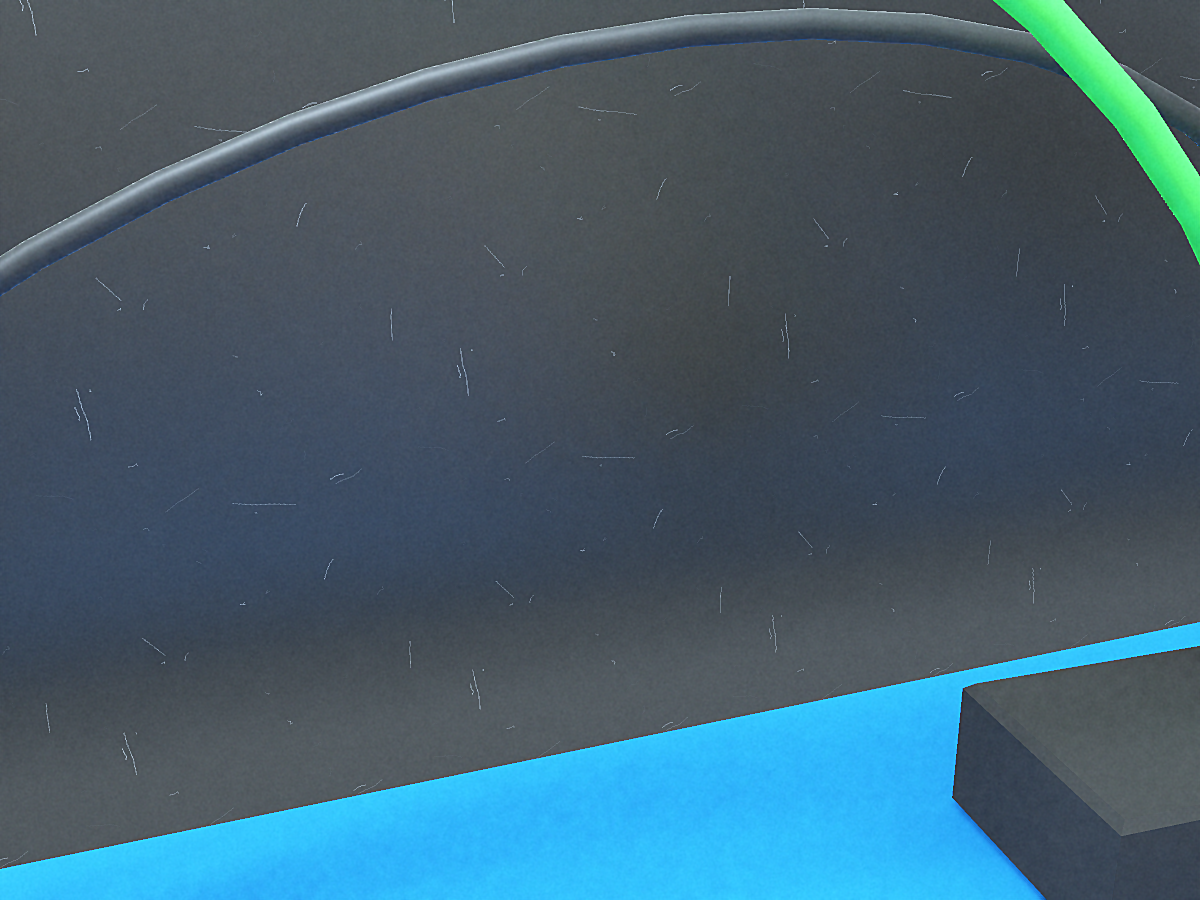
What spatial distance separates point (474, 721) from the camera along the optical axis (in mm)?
410

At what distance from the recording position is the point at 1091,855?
28.2cm

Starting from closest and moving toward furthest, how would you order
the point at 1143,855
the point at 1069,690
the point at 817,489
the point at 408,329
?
the point at 1143,855, the point at 1069,690, the point at 408,329, the point at 817,489

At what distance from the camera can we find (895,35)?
235 mm

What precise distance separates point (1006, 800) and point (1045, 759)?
0.065 ft

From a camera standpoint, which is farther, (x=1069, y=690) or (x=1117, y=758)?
(x=1069, y=690)

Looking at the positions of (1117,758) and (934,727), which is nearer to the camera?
(1117,758)

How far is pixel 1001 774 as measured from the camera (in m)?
0.31

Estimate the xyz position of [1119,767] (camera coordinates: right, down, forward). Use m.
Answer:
(0.105, 0.064, 0.290)

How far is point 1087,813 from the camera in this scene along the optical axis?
11.11 inches

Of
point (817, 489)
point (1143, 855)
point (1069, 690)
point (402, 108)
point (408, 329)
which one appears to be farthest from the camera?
point (817, 489)

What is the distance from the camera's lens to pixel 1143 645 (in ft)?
1.34

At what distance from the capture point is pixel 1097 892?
0.28 meters

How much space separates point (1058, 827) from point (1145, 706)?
0.127 ft

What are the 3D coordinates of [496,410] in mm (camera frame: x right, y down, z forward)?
(-27, -10, 381)

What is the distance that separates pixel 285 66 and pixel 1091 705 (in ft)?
0.76

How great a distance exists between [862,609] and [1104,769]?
6.23 inches

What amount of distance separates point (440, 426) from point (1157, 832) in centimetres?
19.6

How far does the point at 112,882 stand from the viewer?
31.0 cm

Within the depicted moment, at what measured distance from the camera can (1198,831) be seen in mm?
278

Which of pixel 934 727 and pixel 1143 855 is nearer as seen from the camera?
pixel 1143 855

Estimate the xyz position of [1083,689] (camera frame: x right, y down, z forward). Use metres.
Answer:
(0.107, 0.053, 0.320)
